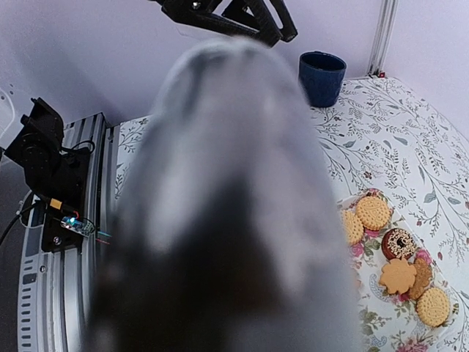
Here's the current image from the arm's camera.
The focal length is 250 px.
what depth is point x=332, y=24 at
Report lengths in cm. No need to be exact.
49cm
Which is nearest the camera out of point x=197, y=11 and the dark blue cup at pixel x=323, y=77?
point x=197, y=11
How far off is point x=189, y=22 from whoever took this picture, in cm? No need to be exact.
16cm
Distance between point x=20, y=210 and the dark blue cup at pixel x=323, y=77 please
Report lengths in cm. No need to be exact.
58cm
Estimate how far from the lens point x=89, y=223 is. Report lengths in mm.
294mm
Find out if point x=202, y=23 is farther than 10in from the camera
no
